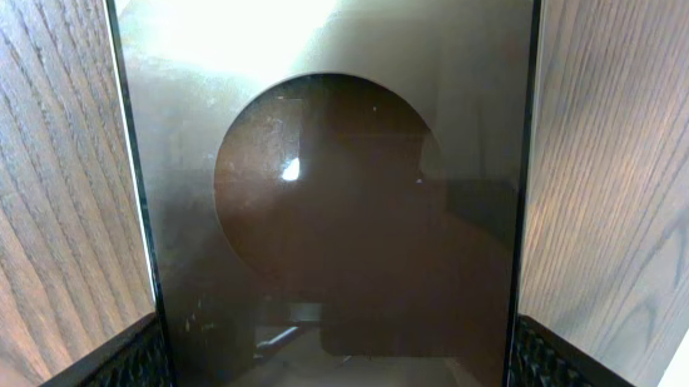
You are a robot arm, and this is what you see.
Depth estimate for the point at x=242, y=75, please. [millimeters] 79 millimeters
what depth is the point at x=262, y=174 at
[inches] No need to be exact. 3 inches
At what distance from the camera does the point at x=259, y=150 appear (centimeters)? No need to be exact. 8 centimeters
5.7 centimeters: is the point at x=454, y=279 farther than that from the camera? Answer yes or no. yes
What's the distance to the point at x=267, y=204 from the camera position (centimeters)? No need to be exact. 8 centimeters
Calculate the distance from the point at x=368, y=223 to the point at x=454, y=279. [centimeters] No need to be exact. 2 centimeters
